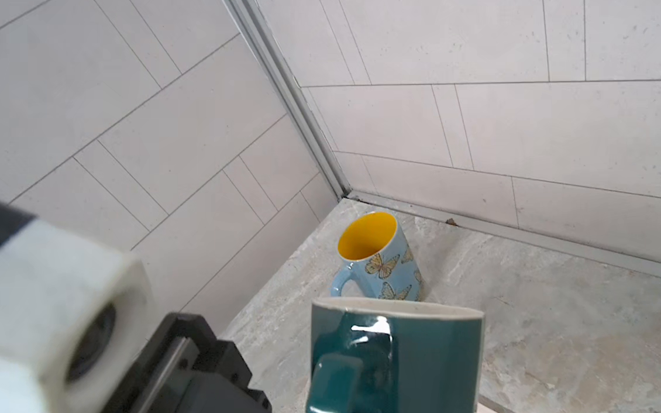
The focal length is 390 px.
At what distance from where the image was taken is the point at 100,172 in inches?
25.39

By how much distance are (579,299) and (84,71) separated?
0.69 m

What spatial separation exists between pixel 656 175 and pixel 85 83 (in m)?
0.71

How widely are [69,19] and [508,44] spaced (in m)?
0.54

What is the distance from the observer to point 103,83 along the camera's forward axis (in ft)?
2.10

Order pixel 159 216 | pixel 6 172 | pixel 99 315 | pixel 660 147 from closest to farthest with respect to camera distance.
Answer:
pixel 99 315
pixel 660 147
pixel 6 172
pixel 159 216

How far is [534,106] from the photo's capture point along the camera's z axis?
0.44 meters

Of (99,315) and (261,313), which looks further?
(261,313)

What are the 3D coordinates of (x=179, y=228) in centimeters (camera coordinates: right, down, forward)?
(-24.1, 4.3, 71.1)

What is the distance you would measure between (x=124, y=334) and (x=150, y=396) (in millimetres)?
60

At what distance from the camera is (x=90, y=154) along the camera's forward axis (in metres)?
0.64

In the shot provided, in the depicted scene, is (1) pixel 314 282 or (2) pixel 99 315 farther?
(1) pixel 314 282

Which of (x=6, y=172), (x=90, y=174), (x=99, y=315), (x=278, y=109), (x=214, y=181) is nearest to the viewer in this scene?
(x=99, y=315)

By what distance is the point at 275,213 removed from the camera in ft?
2.65

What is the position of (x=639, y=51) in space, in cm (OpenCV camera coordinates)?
(27.5, -12.8, 33.8)

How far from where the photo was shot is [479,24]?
0.44 meters

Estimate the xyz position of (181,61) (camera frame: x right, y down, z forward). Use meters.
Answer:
(-0.212, -0.192, 0.694)

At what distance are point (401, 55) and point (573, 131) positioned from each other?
240 millimetres

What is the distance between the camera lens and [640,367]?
326mm

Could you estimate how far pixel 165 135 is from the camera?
0.69 meters

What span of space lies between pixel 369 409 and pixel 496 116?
0.44 m

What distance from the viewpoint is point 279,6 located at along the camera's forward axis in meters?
0.68

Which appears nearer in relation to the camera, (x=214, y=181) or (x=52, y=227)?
(x=52, y=227)
